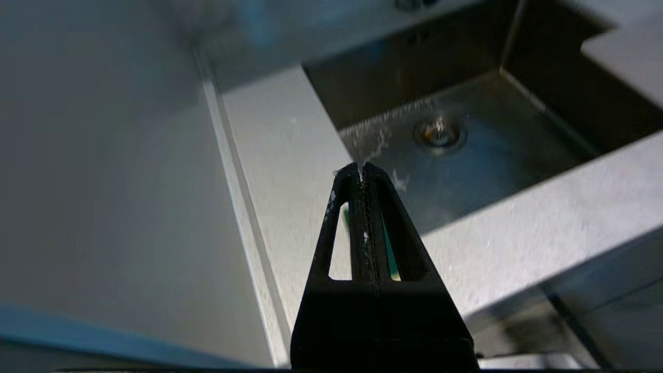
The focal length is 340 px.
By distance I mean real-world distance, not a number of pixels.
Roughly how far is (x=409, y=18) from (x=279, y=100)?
0.307 meters

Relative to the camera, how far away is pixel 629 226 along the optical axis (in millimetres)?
371

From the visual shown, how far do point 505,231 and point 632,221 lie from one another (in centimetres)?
13.7

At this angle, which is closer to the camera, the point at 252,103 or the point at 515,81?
the point at 252,103

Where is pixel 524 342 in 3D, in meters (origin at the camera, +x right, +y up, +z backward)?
(0.608, -0.477, -1.053)

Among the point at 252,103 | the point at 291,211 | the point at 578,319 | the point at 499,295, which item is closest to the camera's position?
the point at 499,295

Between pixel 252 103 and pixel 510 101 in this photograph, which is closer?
pixel 252 103

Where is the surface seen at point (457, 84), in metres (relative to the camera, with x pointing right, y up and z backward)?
(0.286, 0.243, -0.761)

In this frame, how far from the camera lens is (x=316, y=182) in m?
0.469

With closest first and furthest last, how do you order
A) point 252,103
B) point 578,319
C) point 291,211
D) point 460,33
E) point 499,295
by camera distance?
point 499,295
point 291,211
point 252,103
point 460,33
point 578,319

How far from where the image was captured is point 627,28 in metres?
0.484

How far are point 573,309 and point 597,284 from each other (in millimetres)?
173

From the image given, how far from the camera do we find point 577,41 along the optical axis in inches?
21.92

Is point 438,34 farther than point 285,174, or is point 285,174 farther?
point 438,34

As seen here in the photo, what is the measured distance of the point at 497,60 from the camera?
73.1cm

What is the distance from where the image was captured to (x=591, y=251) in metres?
0.365

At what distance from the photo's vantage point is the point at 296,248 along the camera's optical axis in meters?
0.417

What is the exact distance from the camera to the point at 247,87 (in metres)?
0.609

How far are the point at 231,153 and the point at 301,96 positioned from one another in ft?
0.552

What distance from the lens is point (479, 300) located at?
1.166 feet

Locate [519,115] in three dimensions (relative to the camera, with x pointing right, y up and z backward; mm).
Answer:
(394, 159, -703)

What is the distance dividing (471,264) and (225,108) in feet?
1.504

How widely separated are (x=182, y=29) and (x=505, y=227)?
25.14 inches
